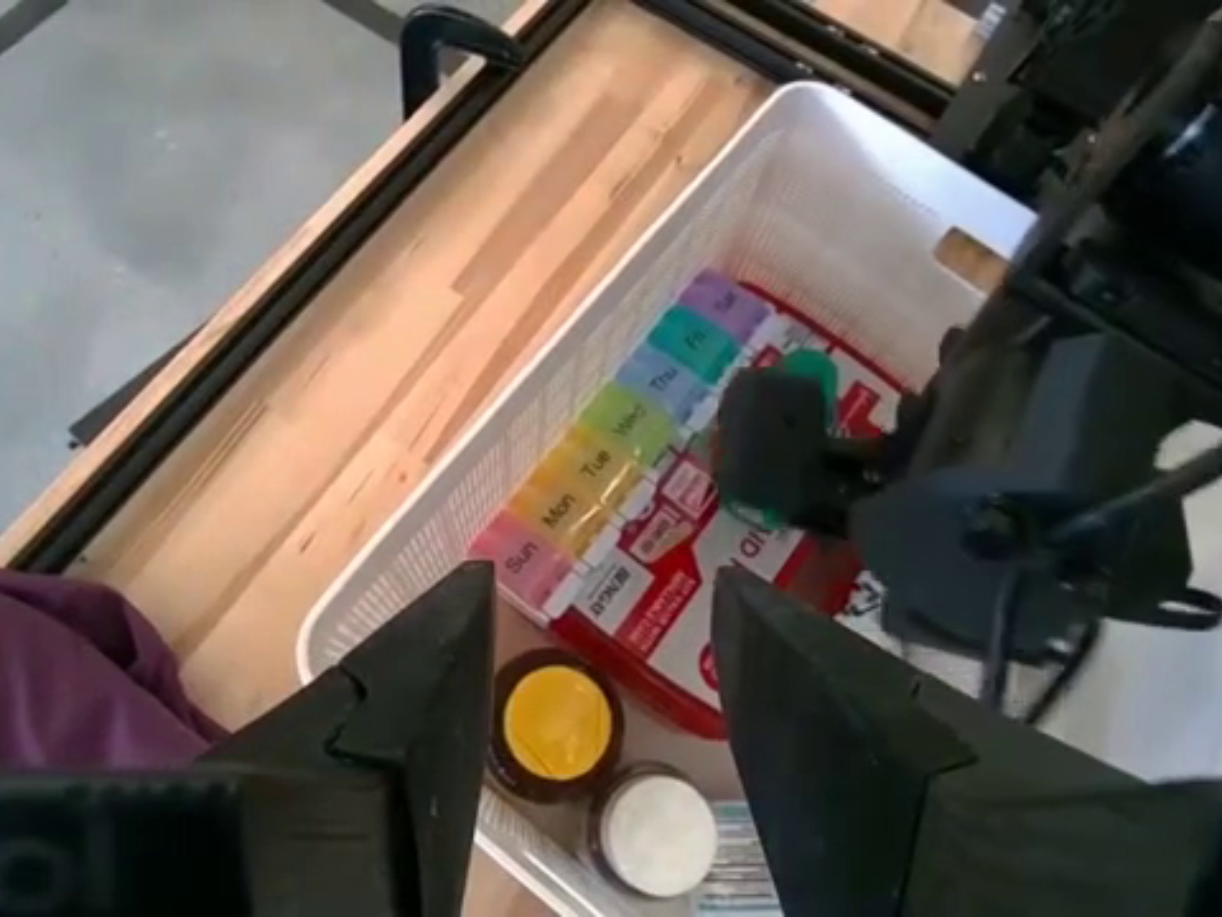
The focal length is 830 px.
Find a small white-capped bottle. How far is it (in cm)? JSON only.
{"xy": [655, 834], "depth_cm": 36.7}
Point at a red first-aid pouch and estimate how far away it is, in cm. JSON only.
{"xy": [675, 551], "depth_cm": 44.8}
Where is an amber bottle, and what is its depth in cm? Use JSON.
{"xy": [556, 727], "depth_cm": 36.3}
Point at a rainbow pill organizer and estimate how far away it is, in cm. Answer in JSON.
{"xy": [609, 439], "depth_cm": 44.2}
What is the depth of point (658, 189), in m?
0.638
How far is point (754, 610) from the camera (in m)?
0.092
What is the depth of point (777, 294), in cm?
52.0
